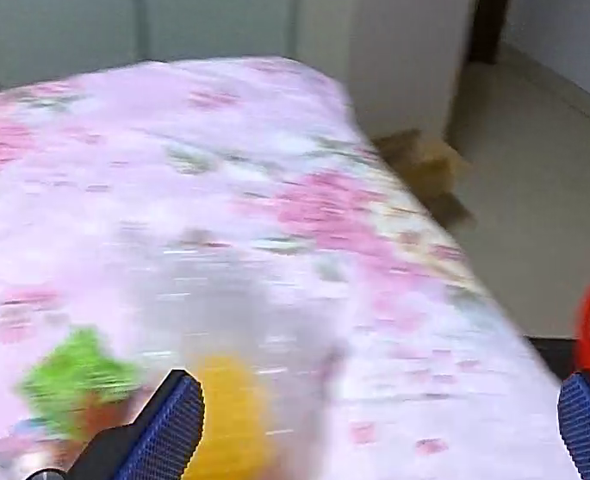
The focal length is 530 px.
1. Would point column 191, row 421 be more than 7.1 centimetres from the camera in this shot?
yep
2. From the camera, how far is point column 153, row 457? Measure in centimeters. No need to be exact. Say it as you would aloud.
nine centimetres
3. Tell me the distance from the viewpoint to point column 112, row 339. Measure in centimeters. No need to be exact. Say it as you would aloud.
twenty-seven centimetres
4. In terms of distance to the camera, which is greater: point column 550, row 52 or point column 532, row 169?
point column 550, row 52
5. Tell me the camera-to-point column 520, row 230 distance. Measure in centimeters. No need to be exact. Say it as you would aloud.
one hundred forty-one centimetres
